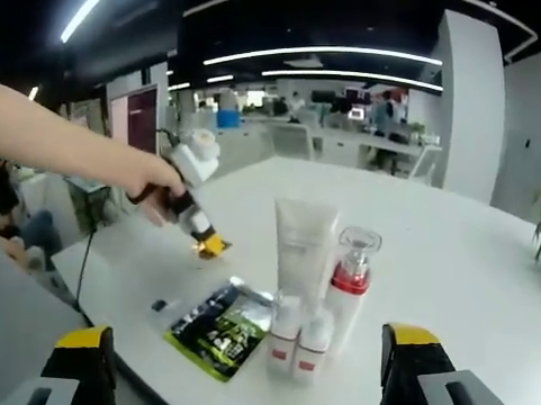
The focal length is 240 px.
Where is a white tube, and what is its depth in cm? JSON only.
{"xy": [305, 248], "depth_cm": 22.1}
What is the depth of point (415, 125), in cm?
357.4
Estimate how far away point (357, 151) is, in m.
2.139
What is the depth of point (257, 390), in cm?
21.9
